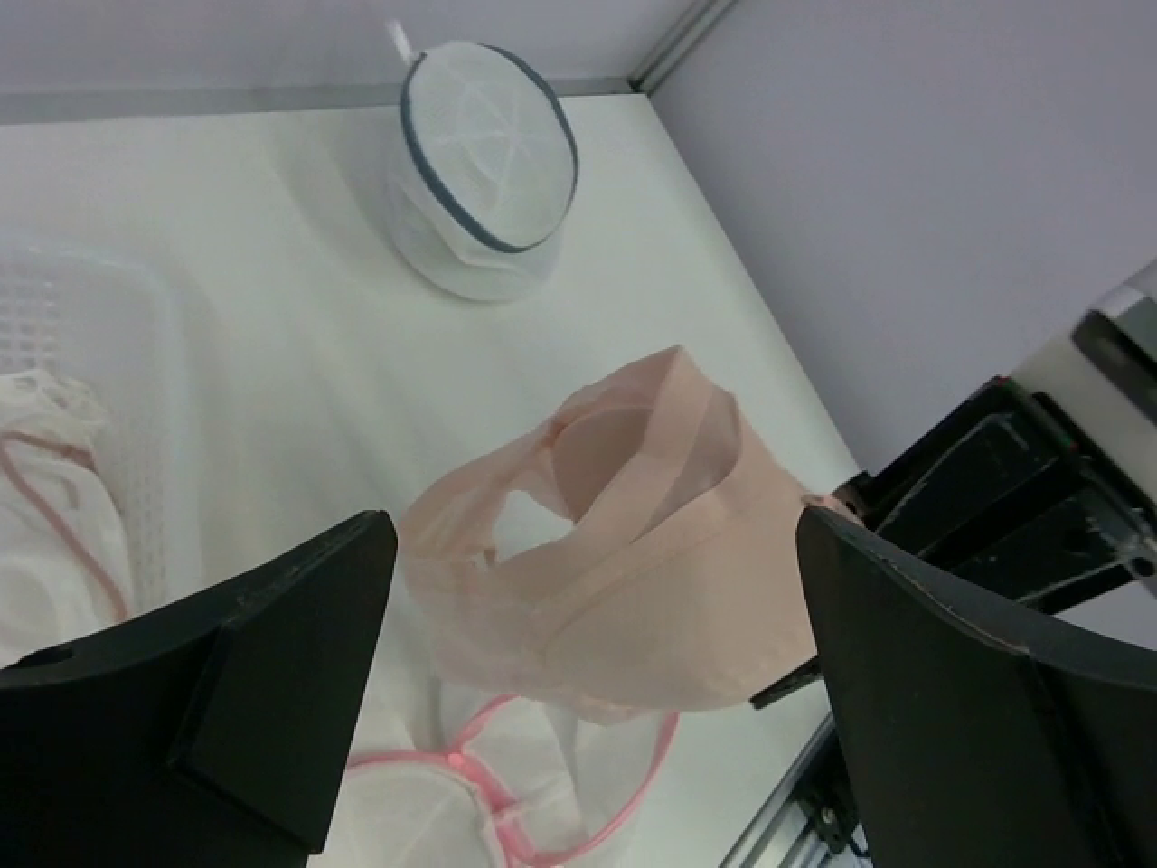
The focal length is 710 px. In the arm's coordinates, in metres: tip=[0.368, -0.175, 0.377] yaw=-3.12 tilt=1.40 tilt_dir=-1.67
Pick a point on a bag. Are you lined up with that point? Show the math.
Bag: at (490, 803)
Where the gripper would land, going straight down: (260, 705)
Error right in the image: about 0.145 m
Error up in the image: about -0.050 m
Image right, in the arm's axes = (cos(yaw), sin(yaw)) = (cos(-3.12), sin(-3.12)) = (-1.000, -0.022)
Image up, in the arm's axes = (-sin(yaw), cos(yaw)) = (0.022, -1.000)
Move = error right * image right + error up * image up = 0.145 * (-1.000, -0.022) + (-0.050) * (0.022, -1.000) = (-0.146, 0.047) m
New position = tip + move = (0.368, -0.175) + (-0.146, 0.047) = (0.222, -0.128) m
Distance to move = sqrt((-0.146)^2 + 0.047^2) = 0.153 m
Lined up (within 0.02 m)? 0.153 >= 0.02, so no
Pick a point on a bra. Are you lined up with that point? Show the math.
Bra: at (633, 563)
Where the gripper would land, going straight down: (260, 705)
Error right in the image: about 0.046 m
Error up in the image: about 0.013 m
Image right, in the arm's axes = (cos(yaw), sin(yaw)) = (cos(-3.12), sin(-3.12)) = (-1.000, -0.022)
Image up, in the arm's axes = (-sin(yaw), cos(yaw)) = (0.022, -1.000)
Move = error right * image right + error up * image up = 0.046 * (-1.000, -0.022) + 0.013 * (0.022, -1.000) = (-0.046, -0.014) m
New position = tip + move = (0.368, -0.175) + (-0.046, -0.014) = (0.322, -0.189) m
Distance to move = sqrt((-0.046)^2 + (-0.014)^2) = 0.048 m
Lined up (within 0.02 m)? 0.048 >= 0.02, so no
